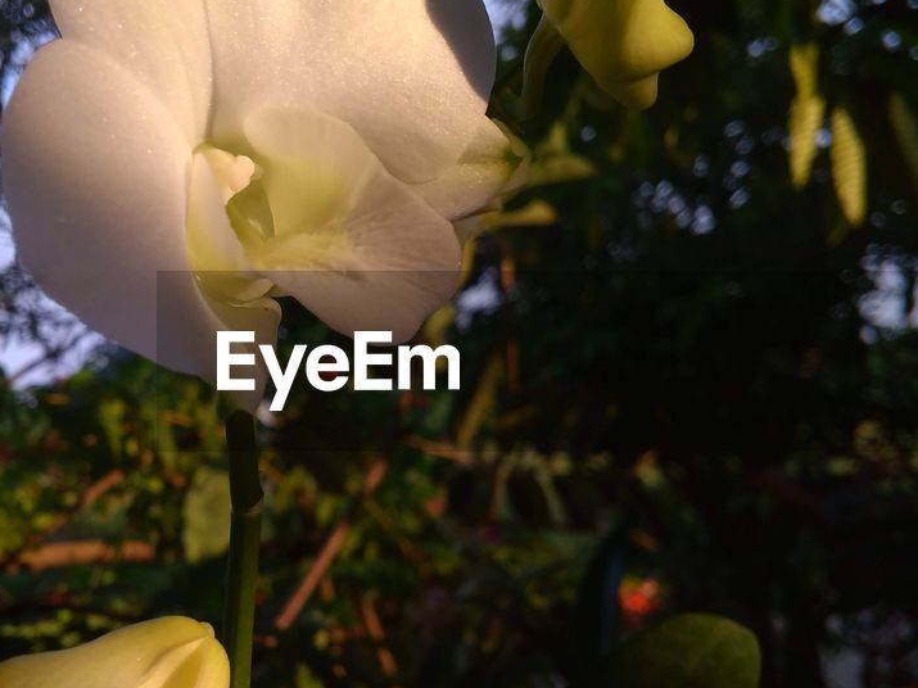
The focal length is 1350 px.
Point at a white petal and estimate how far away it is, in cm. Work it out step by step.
Location: (105, 206)
Opposite edges: (43, 48), (177, 370)
Size in the image = sqrt((177 - 43)^2 + (370 - 48)^2) = 349 px
Real size ≈ 4.8 cm
Depth = focal length * real size / size in the image = 1350 * 4.8 / 349 = 18.6 cm
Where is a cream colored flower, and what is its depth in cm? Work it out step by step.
Location: (247, 116)
Opposite edges: (5, 176), (493, 57)
Size in the image = sqrt((493 - 5)^2 + (176 - 57)^2) = 502 px
Real size ≈ 7.6 cm
Depth = focal length * real size / size in the image = 1350 * 7.6 / 502 = 20.4 cm
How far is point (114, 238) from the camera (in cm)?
18.6
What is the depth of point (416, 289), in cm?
20.0
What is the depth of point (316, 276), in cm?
20.0
